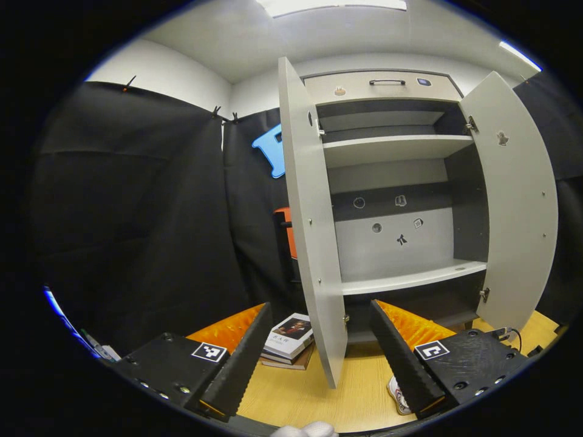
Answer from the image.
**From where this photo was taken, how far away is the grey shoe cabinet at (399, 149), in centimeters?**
Roughly 47.9cm.

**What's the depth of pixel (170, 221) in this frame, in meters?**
I'd estimate 0.692m.

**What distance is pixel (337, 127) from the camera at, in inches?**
Roughly 25.3in.

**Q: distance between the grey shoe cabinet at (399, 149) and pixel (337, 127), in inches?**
They're about 10.6in apart.

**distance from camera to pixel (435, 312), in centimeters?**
Pixel (435, 312) sits about 44.0cm away.

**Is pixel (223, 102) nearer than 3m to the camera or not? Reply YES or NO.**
YES

